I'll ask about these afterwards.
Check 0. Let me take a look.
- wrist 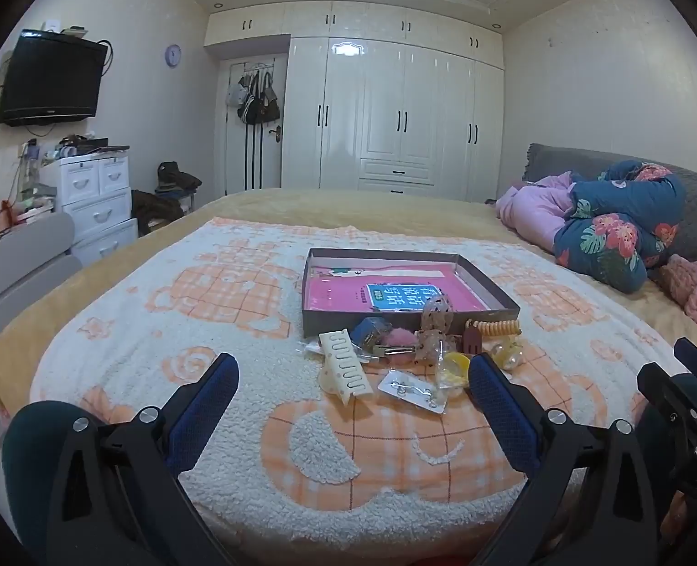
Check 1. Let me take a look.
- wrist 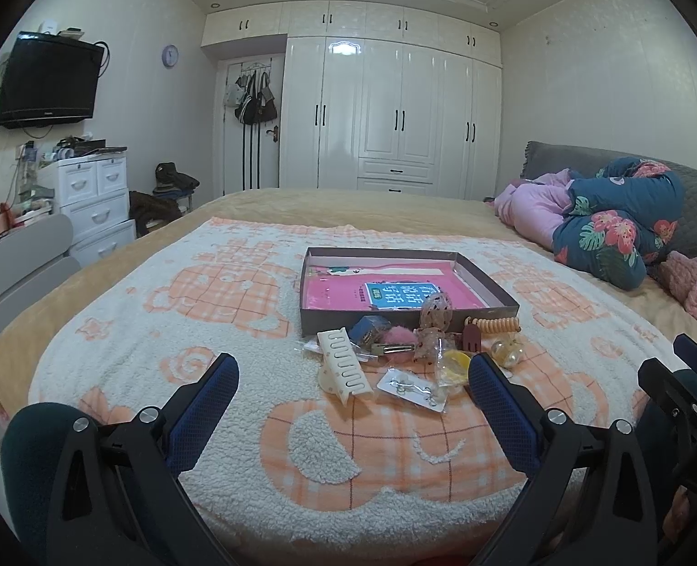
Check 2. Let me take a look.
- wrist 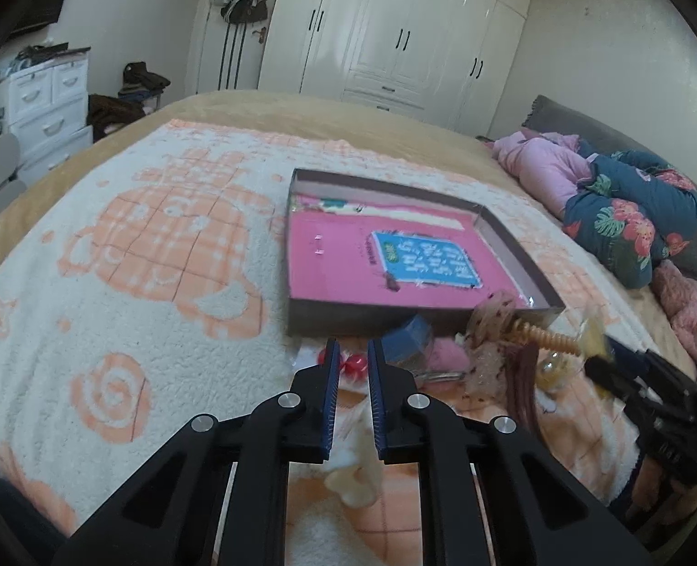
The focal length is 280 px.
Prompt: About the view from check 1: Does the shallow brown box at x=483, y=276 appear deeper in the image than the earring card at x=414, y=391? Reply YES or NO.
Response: YES

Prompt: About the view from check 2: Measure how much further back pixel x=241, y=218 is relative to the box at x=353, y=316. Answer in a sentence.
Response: From the camera, pixel x=241, y=218 is more distant than the box at x=353, y=316 by 3.8 inches.

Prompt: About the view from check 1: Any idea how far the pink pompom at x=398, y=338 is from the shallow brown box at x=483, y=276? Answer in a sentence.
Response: Measured in 3D, the distance from the pink pompom at x=398, y=338 to the shallow brown box at x=483, y=276 is 10.1 inches.

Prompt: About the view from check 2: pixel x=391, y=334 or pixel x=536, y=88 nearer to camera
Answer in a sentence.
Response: Looking at pixel x=391, y=334 and pixel x=536, y=88, what sits nearer the lens is pixel x=391, y=334.

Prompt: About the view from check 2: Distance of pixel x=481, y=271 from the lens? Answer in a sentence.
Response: In camera coordinates, pixel x=481, y=271 has a depth of 12.7 inches.

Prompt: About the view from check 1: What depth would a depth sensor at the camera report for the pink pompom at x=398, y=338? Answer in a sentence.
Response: The estimated depth of the pink pompom at x=398, y=338 from the camera is 11.2 inches.

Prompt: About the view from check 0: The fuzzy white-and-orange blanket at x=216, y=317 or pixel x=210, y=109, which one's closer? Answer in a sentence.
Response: Between pixel x=210, y=109 and the fuzzy white-and-orange blanket at x=216, y=317, the one more in the foreground is the fuzzy white-and-orange blanket at x=216, y=317.

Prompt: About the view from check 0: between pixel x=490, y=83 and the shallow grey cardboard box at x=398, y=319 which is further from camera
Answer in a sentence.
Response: Of pixel x=490, y=83 and the shallow grey cardboard box at x=398, y=319, the more remote from the camera is pixel x=490, y=83.

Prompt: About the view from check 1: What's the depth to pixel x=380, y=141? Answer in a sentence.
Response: Pixel x=380, y=141 lies at roughly 100.6 inches from the camera.

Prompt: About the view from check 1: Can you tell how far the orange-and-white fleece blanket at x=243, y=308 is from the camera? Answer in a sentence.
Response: The depth of the orange-and-white fleece blanket at x=243, y=308 is 14.6 inches.

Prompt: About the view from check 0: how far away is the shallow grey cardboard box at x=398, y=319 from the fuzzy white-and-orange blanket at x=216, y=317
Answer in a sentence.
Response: The fuzzy white-and-orange blanket at x=216, y=317 and the shallow grey cardboard box at x=398, y=319 are 9.3 inches apart.

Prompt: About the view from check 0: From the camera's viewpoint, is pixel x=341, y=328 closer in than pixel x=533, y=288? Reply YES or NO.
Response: YES

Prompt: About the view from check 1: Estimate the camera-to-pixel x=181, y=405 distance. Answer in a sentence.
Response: The camera is separated from pixel x=181, y=405 by 2.7 inches.

